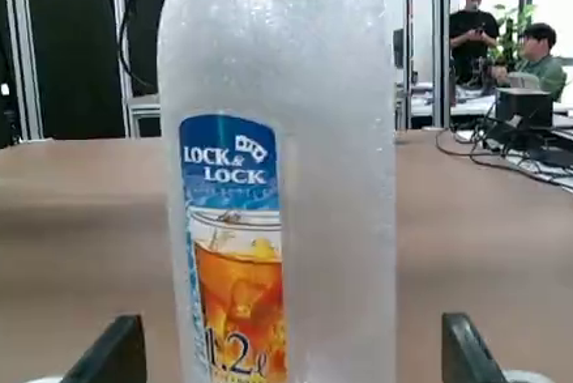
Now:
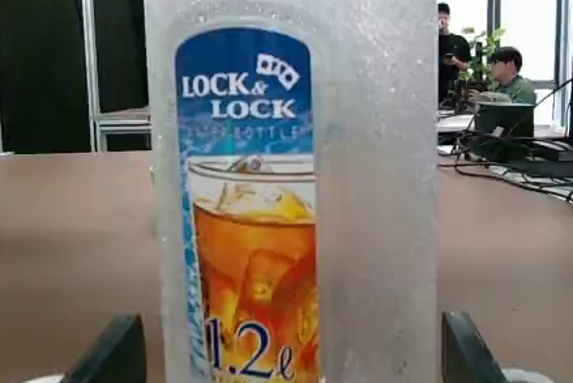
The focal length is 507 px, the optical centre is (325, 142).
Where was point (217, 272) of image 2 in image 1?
[211, 294]
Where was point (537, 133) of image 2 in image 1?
[555, 122]
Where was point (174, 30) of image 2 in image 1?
[177, 113]
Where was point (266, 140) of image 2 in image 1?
[244, 199]
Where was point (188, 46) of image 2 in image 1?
[187, 125]
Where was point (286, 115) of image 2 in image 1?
[257, 181]
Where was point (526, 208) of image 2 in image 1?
[533, 201]
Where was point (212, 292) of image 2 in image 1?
[208, 308]
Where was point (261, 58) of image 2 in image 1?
[238, 138]
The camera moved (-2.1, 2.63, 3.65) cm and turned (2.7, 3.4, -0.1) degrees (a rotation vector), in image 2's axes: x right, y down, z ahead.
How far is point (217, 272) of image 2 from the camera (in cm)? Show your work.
Same point in image 1: (211, 294)
Lens distortion: small
Without the rotation = (211, 294) rotated by (-2.7, -3.4, 0.1) degrees = (177, 323)
Disparity in y = 323 − 272 = 51 px
Pixels from centre = 323 − 142 = 181 px
Depth = (focal length × move down − pixels from centre × move ahead) / disparity = (507 × 2.63 − 181 × 3.65) / 51 = (1333.41 − 660.65) / 51 = 672.76 / 51 = 13.2 cm
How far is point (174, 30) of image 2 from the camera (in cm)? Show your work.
Same point in image 1: (177, 113)
Lens distortion: small
Without the rotation = (177, 113) rotated by (-2.7, -3.4, 0.1) degrees = (144, 136)
Disparity in y = 136 − 30 = 106 px
Pixels from centre = 136 − 142 = -6 px
Depth = (focal length × move down − pixels from centre × move ahead) / disparity = (507 × 2.63 − (-6) × 3.65) / 106 = (1333.41 − (-21.9)) / 106 = 1355.31 / 106 = 12.8 cm
